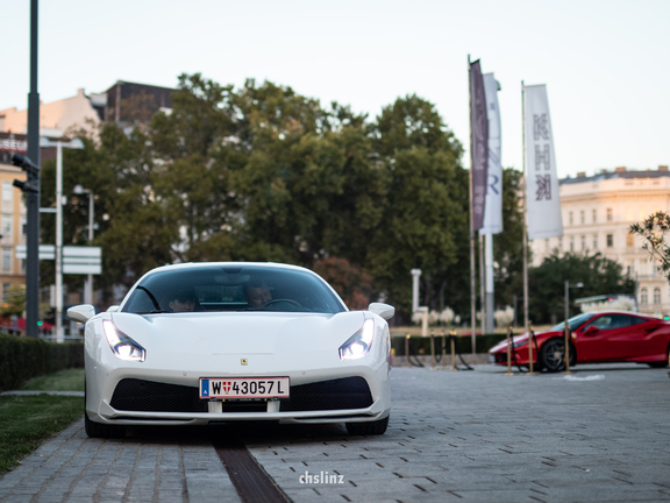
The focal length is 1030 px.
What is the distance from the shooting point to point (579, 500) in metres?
4.54

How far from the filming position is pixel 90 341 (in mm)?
7545

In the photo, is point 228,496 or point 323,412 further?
point 323,412

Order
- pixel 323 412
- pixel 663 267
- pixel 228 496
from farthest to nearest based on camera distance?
pixel 663 267 > pixel 323 412 > pixel 228 496

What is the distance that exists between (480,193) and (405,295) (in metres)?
27.2

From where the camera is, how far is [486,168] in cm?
3644

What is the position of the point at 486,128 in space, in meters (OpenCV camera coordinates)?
(5.36, -4.33, 36.54)

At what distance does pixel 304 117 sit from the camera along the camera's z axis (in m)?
63.7

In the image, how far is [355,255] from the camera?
65.4 meters

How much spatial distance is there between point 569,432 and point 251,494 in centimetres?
343

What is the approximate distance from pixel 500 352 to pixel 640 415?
1423 centimetres

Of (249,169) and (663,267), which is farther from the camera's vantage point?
(249,169)

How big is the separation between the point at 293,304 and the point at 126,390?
5.37 feet

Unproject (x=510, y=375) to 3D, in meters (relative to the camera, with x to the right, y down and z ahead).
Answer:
(3.49, 2.47, 20.62)

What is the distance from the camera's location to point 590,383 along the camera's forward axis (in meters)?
16.1

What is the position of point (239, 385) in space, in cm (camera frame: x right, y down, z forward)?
(-65, 91, 696)

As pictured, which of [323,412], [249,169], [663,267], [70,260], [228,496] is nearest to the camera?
[228,496]

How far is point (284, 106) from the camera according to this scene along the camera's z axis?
2474 inches

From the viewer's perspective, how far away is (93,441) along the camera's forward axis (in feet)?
24.5

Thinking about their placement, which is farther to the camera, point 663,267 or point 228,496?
point 663,267

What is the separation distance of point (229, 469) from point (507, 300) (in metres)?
69.4

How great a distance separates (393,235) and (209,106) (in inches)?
559

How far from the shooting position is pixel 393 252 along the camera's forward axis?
207 feet
